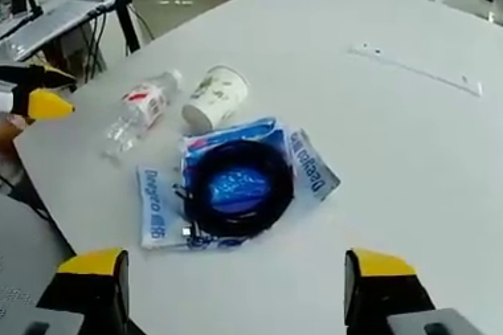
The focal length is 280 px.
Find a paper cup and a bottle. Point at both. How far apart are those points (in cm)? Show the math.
Paper cup: at (217, 97), depth ≈ 36.1 cm
Bottle: at (146, 102), depth ≈ 38.6 cm
Gap across the image ≈ 10.3 cm
Depth gap = 38.6 - 36.1 = 2.5 cm
Straight-line distance = sqrt(gap across the image^2 + depth gap^2) = sqrt(10.3^2 + 2.5^2) = 10.6 cm
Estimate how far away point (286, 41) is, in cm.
56.7
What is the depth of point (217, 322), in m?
0.202
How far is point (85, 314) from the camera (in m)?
0.060
